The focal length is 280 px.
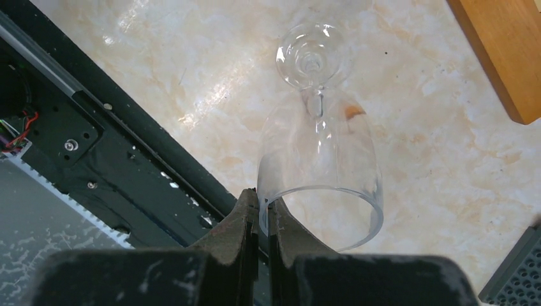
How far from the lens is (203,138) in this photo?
1.029ft

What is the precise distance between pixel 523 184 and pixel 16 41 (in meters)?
0.580

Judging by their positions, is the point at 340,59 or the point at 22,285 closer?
the point at 340,59

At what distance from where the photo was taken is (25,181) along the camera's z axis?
0.337 metres

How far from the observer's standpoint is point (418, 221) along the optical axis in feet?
1.140

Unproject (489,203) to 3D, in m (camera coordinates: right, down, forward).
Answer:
(0.268, 0.060, 0.334)

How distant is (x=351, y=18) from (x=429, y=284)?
27.8 centimetres

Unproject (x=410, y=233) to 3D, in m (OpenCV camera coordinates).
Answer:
(0.181, 0.101, 0.355)

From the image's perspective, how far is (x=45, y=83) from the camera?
11.33 inches

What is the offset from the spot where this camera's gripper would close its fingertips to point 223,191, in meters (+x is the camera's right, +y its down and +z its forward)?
(-0.055, 0.025, 0.195)

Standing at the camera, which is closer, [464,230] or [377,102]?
[377,102]

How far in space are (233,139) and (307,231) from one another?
23.5cm

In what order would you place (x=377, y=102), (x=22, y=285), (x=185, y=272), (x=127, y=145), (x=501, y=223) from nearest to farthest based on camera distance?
(x=185, y=272) < (x=377, y=102) < (x=127, y=145) < (x=501, y=223) < (x=22, y=285)

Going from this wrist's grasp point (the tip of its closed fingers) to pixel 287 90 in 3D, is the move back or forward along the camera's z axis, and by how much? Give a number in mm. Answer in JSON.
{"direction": "forward", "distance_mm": 141}

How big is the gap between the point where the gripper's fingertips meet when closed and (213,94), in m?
0.177

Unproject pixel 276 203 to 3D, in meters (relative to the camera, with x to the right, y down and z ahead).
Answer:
(0.002, 0.020, 0.116)

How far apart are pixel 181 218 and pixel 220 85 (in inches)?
6.95

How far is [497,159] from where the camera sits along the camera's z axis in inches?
12.27

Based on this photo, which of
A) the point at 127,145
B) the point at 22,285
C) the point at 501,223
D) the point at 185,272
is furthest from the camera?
the point at 22,285

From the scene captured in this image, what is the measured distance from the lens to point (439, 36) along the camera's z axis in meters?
0.264

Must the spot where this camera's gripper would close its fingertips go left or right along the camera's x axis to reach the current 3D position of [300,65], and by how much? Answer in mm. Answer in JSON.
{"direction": "right", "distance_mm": 34}

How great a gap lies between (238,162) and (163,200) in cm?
10.8

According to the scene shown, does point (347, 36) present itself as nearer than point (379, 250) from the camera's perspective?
Yes

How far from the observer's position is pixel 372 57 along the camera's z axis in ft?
0.898

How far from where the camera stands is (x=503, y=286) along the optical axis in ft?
1.203

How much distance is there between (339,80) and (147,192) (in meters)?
0.259

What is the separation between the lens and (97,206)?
342 mm
